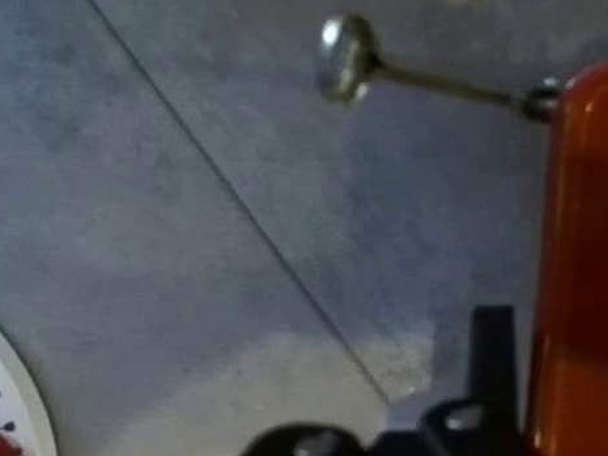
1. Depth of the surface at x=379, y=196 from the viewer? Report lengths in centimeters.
Around 20.4 centimetres.
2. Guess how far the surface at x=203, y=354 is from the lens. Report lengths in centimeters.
Around 22.5 centimetres.
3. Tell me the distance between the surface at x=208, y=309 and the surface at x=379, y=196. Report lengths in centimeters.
Around 4.8 centimetres.
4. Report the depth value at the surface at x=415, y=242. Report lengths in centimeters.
Around 20.4 centimetres.
